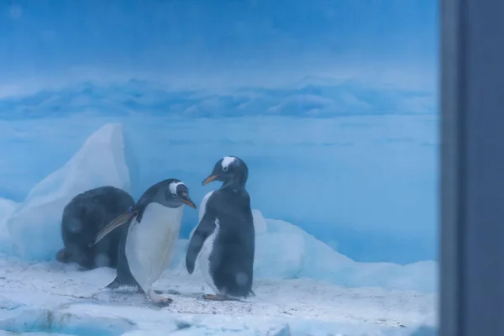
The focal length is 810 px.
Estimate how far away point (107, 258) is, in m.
3.99
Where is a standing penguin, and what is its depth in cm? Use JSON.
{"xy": [226, 233], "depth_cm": 387.6}
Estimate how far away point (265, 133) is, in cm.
381.7
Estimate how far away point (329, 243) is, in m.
3.77
